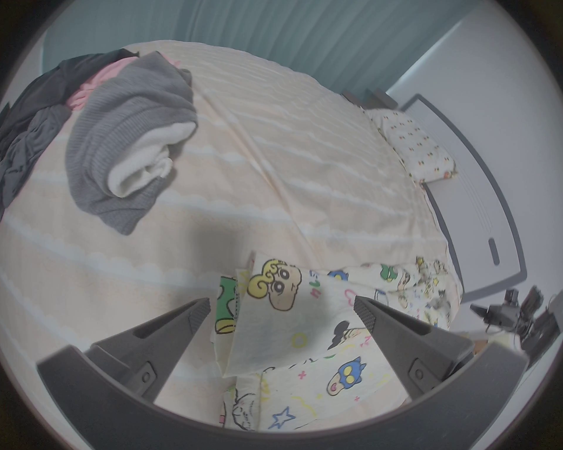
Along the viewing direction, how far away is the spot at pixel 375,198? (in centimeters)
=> 31.1 centimeters.
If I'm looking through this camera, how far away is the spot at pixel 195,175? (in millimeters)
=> 154 millimeters.
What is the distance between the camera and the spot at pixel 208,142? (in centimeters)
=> 17.6 centimeters.
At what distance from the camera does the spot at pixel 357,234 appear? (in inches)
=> 8.8 inches.
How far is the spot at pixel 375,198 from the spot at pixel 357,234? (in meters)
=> 0.150 meters.
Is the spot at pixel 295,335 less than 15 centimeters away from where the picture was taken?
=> Yes.
